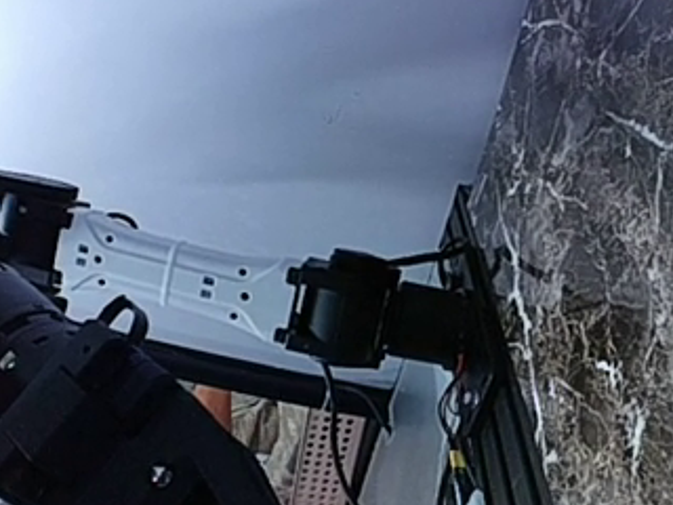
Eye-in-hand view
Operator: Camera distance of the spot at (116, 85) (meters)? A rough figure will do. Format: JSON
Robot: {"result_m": 0.72}
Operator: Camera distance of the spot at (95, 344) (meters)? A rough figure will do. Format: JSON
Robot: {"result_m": 0.21}
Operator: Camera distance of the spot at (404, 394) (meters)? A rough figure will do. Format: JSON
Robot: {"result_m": 0.80}
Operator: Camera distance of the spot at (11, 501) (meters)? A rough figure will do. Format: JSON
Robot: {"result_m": 0.20}
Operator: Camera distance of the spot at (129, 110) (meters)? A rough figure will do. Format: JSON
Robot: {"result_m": 0.73}
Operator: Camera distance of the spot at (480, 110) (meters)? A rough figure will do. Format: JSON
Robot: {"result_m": 0.71}
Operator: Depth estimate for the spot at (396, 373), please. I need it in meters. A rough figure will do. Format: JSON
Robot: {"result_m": 0.88}
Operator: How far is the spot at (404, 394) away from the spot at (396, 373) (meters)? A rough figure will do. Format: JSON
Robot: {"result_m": 0.08}
